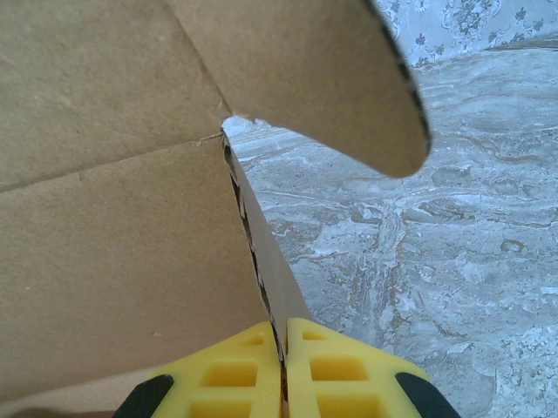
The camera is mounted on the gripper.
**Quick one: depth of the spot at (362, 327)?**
approx. 0.227 metres

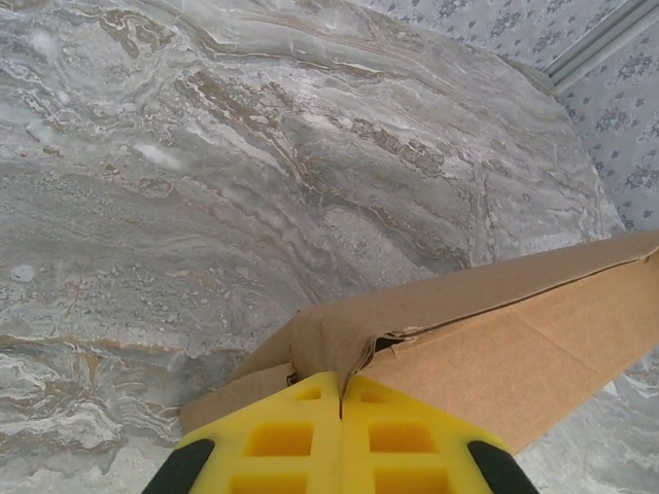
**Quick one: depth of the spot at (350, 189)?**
approx. 0.370 metres

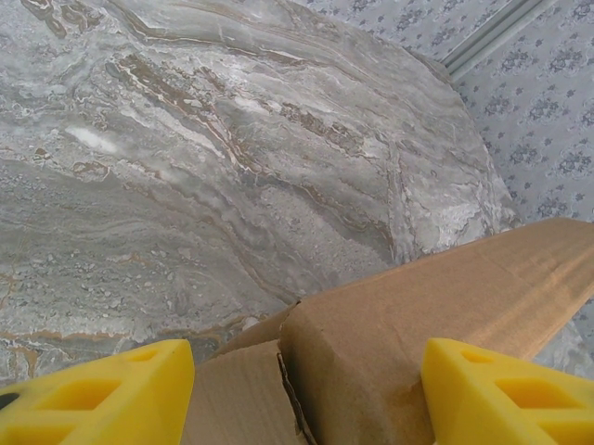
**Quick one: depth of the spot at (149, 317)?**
approx. 0.232 metres

